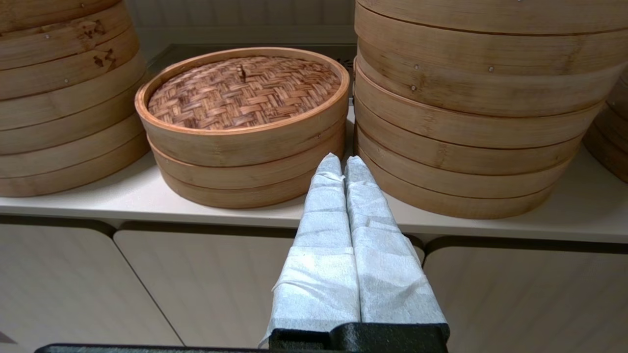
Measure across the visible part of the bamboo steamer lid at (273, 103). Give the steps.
Physical size ≈ 23.0 cm
Opposite edges: (141, 116), (347, 97)
Apparent size = sqrt((347 - 141)^2 + (116 - 97)^2) = 207 px
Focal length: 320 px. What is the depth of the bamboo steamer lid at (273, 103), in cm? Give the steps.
Distance = focal length * physical size / apparent size = 320 * 23.0 / 207 = 35.6 cm
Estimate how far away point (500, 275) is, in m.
0.385
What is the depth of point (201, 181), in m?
0.356
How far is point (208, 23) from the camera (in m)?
0.814
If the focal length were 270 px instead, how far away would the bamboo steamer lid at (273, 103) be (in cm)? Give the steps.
Distance = focal length * physical size / apparent size = 270 * 23.0 / 207 = 30.0 cm
